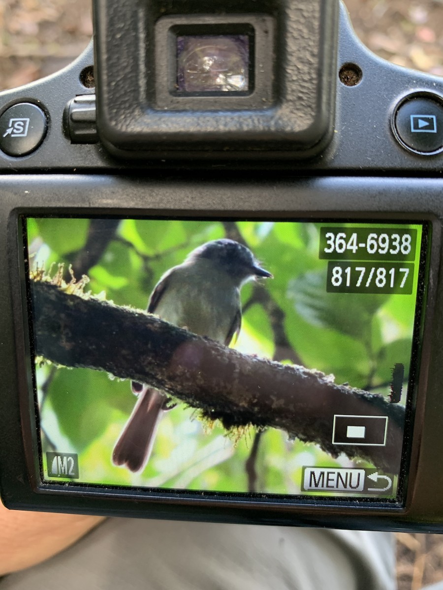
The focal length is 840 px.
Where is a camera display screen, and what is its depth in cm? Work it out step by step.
Pixel: (259, 343)
Endpoints: (32, 346), (416, 361)
Apparent size = sqrt((416 - 32)^2 + (361 - 346)^2) = 384 px
Actual size ≈ 6.1 cm
Depth = focal length * actual size / apparent size = 840 * 6.1 / 384 = 13.3 cm
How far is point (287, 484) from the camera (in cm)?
13.8
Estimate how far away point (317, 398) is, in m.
0.134
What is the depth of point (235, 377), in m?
0.134
